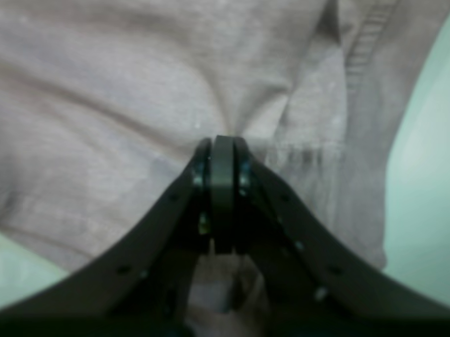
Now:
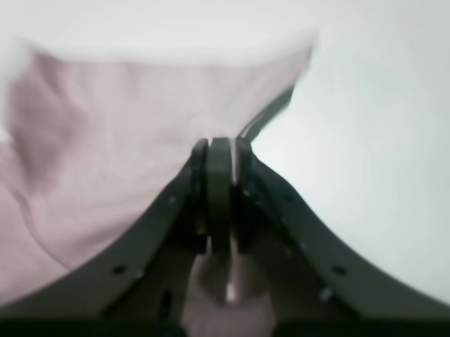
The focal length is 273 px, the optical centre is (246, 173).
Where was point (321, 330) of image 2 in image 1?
on the gripper
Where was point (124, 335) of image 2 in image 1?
on the gripper
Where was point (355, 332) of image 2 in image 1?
on the gripper
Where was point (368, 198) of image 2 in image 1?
out of view
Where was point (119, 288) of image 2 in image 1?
on the gripper
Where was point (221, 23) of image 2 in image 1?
out of view
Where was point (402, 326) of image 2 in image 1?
on the gripper
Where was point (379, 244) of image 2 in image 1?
out of view
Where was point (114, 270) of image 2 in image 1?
on the gripper
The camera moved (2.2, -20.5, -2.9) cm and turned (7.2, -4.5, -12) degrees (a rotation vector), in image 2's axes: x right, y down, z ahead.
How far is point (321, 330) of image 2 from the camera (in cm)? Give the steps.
In image 1: it moves with the camera, so can't triangulate
Estimated depth ≈ 3.8 cm
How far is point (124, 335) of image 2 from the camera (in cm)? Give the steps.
In image 1: it moves with the camera, so can't triangulate
Estimated depth ≈ 3.7 cm
